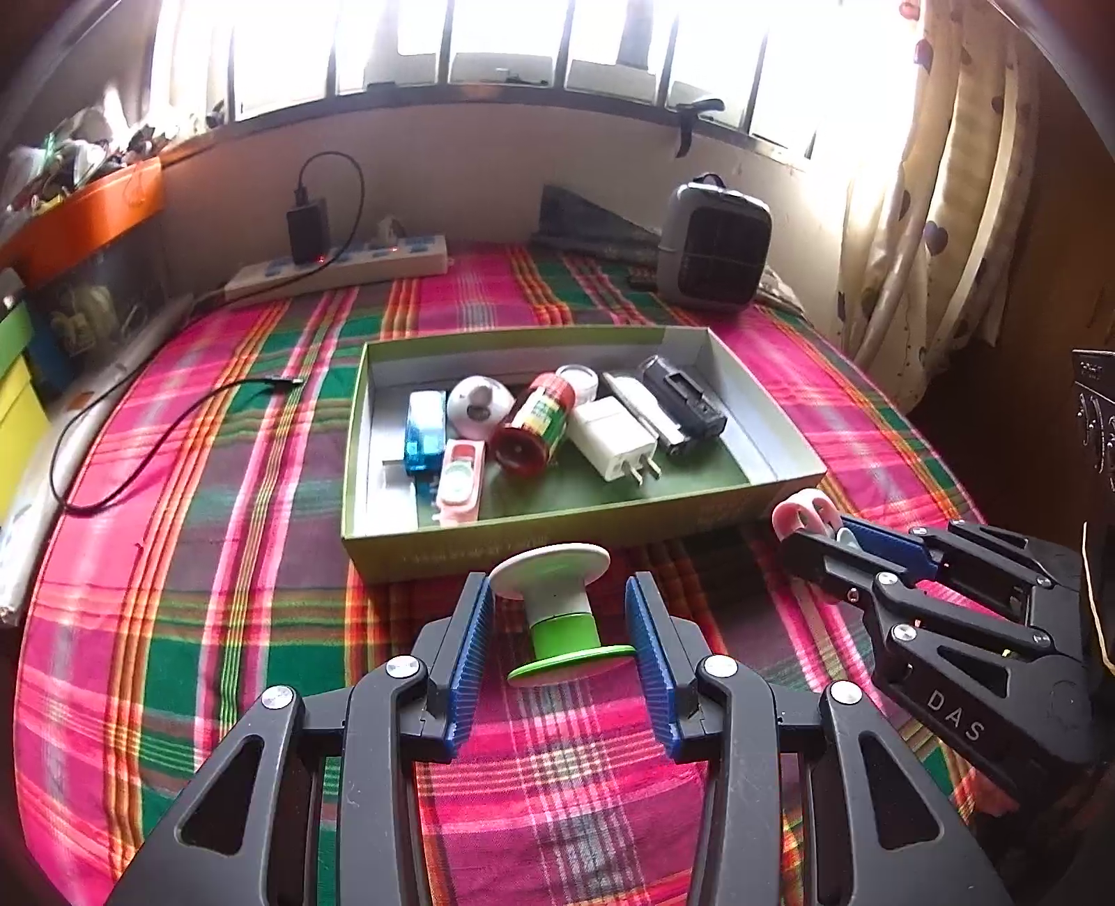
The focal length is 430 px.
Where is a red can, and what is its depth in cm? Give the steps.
Location: (534, 433)
Edges: (517, 410), (560, 442)
Apparent size = √((560 − 517)² + (442 − 410)²) = 54 px
Physical size ≈ 2.7 cm
Distance = focal length × physical size / apparent size = 430 × 2.7 / 54 = 21.5 cm
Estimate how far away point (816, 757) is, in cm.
5.9
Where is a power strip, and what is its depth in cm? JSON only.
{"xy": [341, 267], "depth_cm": 37.0}
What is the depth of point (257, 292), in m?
0.346
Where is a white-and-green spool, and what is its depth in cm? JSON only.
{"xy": [560, 619], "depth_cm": 10.4}
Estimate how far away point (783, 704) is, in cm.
6.9
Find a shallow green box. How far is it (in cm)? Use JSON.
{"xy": [418, 548], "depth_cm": 15.9}
